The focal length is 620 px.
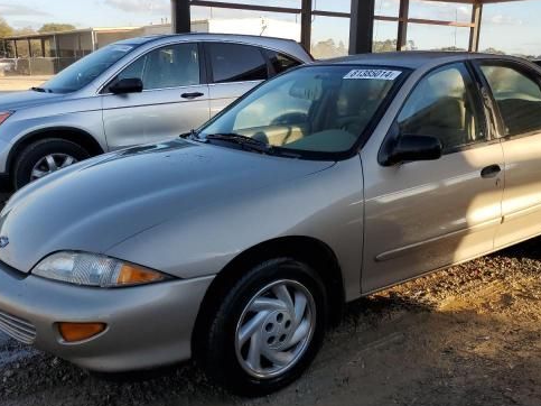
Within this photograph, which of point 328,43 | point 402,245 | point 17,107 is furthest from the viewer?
point 328,43

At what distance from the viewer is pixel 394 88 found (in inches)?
139

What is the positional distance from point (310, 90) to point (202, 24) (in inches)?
1496

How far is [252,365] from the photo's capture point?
289cm

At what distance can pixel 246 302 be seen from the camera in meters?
2.79

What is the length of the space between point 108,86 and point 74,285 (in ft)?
13.3

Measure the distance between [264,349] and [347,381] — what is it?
0.51m

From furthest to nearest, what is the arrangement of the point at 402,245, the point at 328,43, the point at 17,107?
the point at 328,43, the point at 17,107, the point at 402,245

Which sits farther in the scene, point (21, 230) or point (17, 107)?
point (17, 107)

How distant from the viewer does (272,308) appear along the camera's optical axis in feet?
9.55

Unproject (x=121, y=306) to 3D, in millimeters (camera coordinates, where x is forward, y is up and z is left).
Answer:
(2518, -419, 601)

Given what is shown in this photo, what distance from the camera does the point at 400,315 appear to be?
3904mm

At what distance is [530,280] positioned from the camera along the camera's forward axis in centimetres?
448

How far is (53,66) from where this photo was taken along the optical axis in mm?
42340

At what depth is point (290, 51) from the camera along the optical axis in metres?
7.39

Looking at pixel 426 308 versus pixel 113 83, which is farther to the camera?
pixel 113 83

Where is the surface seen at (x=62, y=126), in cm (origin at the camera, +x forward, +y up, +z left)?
(604, 73, 199)

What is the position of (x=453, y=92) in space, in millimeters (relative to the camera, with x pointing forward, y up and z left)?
(3830, 685, -1134)

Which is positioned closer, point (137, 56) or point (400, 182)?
point (400, 182)

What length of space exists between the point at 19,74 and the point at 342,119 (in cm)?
4596

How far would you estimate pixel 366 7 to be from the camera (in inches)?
358

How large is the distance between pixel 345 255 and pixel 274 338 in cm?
57

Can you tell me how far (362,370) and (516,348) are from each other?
95 cm
